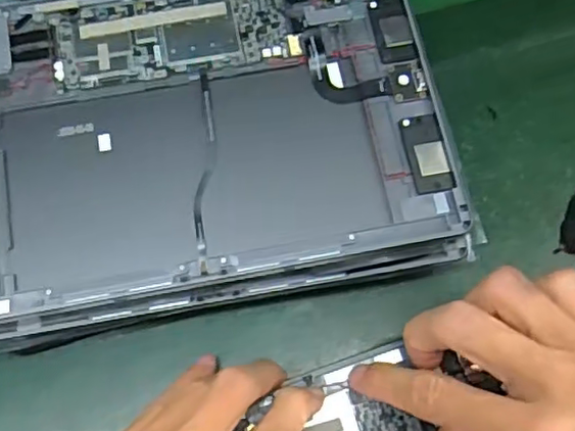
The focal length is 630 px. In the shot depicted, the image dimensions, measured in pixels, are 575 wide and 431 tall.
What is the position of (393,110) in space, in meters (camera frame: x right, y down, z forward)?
(0.052, -0.052, 0.318)

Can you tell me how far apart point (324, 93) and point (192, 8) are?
0.082 m

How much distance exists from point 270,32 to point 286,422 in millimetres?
194

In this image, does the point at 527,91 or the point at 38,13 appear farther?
the point at 527,91

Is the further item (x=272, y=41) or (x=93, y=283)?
(x=272, y=41)

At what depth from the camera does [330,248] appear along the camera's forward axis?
0.294 m

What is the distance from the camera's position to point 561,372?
237 millimetres

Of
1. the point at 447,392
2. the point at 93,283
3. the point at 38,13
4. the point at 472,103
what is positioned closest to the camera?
the point at 447,392

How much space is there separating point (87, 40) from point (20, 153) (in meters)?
0.068

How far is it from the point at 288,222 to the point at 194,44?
104 mm

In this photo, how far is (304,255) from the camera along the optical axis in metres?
0.291

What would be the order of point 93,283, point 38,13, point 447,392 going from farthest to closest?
point 38,13, point 93,283, point 447,392

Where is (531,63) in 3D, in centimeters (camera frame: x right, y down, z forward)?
(14.4, -8.9, 38.3)

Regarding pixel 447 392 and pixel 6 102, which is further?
pixel 6 102

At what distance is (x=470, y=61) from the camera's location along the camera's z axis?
0.385m

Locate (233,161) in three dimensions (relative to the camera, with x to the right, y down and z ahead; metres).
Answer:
(-0.027, -0.026, 0.310)

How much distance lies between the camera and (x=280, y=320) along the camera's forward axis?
0.337 m

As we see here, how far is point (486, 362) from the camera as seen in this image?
0.247 metres

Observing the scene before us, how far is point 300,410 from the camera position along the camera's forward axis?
0.271 meters

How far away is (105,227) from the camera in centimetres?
29.9

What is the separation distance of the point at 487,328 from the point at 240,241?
11.6 centimetres

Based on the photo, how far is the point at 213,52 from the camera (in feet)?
1.064

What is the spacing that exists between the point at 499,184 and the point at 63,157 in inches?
9.28
